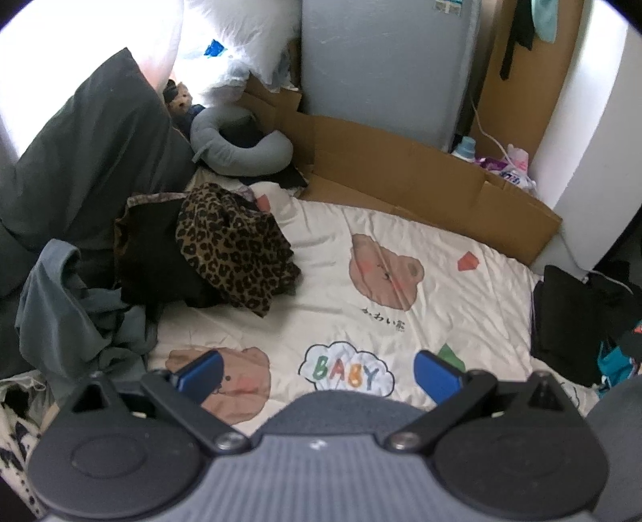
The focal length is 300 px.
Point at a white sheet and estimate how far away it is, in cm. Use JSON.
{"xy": [471, 305], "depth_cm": 62.4}
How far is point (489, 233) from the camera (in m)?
0.711
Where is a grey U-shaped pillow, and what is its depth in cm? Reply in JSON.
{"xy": [271, 156], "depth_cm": 75.5}
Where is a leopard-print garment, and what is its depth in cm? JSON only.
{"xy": [237, 247], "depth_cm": 49.7}
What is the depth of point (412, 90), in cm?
60.1
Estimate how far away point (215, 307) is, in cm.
59.6
